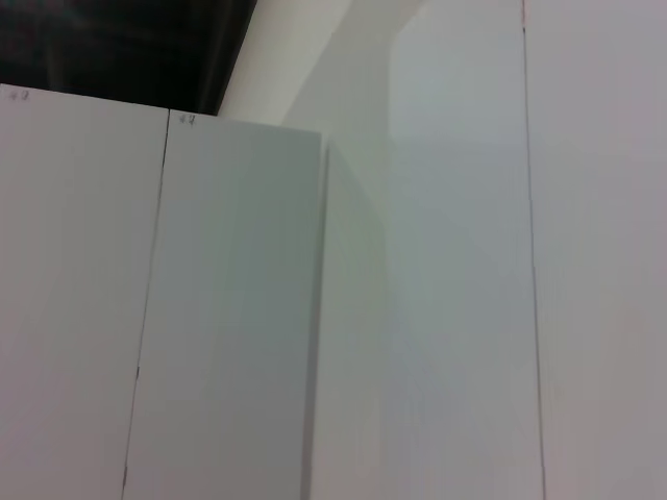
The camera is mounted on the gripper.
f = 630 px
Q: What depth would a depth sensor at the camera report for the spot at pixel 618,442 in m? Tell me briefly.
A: Roughly 0.53 m.
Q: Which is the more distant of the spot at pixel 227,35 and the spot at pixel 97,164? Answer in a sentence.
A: I think the spot at pixel 227,35.
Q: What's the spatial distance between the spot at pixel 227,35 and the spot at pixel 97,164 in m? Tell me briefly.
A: 2.52 m
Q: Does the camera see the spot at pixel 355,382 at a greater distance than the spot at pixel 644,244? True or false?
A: True
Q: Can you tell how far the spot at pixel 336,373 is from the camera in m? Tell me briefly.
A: Estimated at 1.24 m.
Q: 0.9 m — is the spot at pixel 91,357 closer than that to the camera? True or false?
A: False
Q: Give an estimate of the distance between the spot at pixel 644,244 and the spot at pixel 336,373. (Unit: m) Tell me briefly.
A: Around 0.80 m, point to point.
